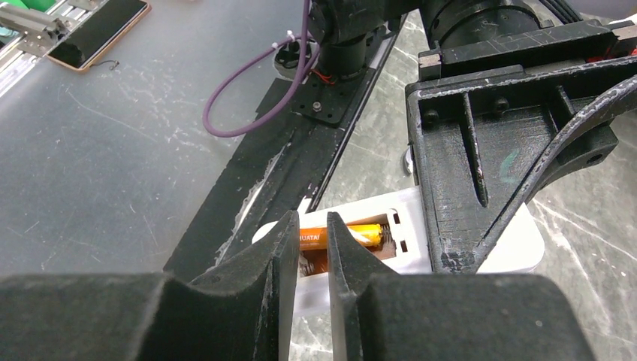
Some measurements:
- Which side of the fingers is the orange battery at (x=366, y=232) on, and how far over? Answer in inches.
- Maybe 1.0 in right.
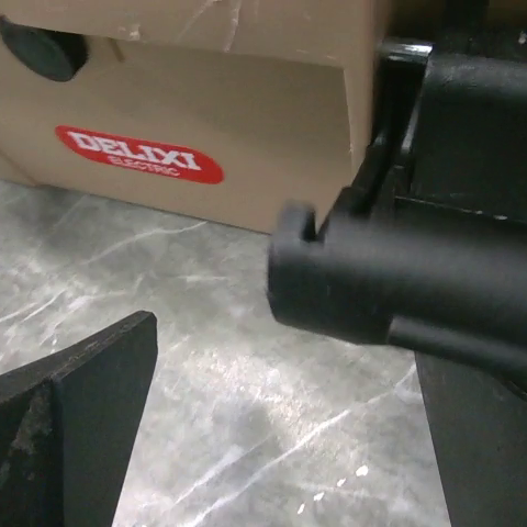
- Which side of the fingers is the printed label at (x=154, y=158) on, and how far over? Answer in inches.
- Maybe 2.2 in left.
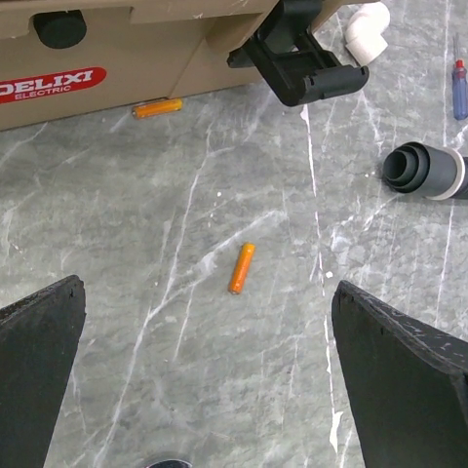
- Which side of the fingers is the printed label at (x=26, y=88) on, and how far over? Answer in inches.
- Maybe 4.5 in left.
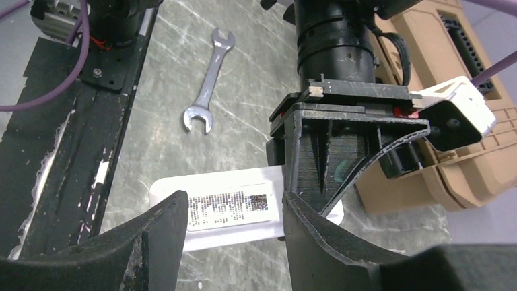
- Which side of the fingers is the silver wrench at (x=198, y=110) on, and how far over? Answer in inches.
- Maybe 2.7 in left.
